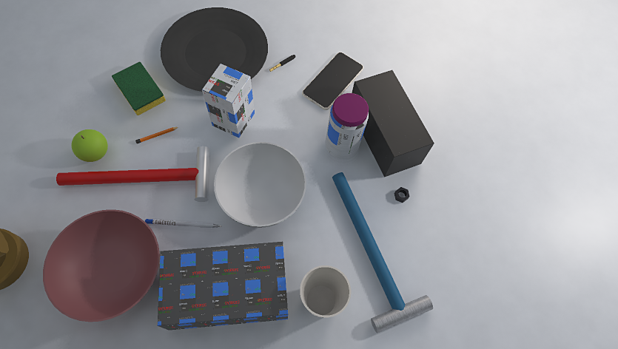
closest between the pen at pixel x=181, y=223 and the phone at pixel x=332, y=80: The pen.
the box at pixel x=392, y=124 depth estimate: 0.869 m.
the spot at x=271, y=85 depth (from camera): 1.004 m.
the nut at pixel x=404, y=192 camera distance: 0.907 m.
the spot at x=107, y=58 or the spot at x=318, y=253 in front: The spot at x=318, y=253.
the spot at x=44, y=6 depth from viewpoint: 1.067 m.
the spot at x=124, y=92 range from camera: 0.949 m.
